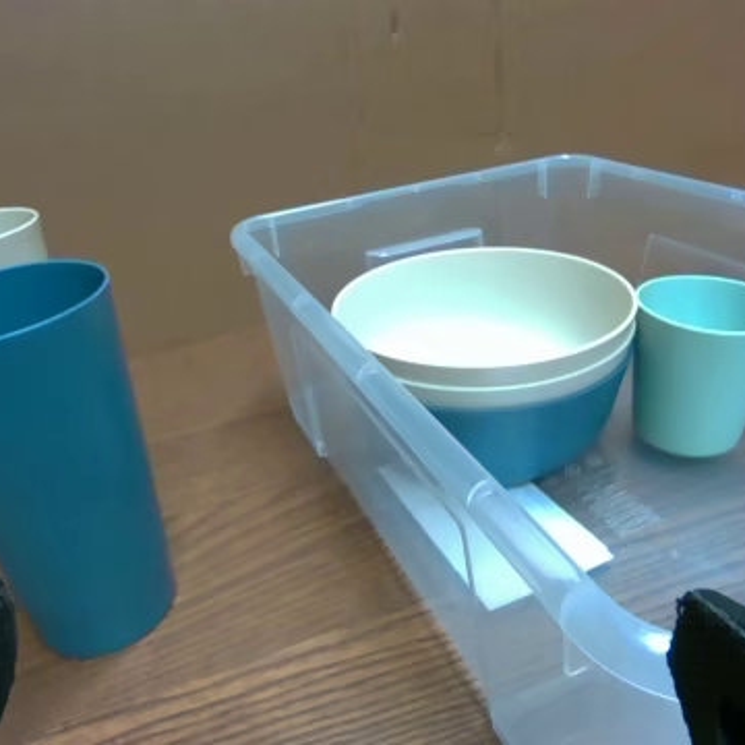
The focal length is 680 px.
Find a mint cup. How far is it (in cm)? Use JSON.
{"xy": [733, 338], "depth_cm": 32.5}
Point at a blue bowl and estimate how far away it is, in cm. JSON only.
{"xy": [522, 441], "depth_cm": 34.0}
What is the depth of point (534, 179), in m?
0.50
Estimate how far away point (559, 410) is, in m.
0.33
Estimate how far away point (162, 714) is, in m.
0.28
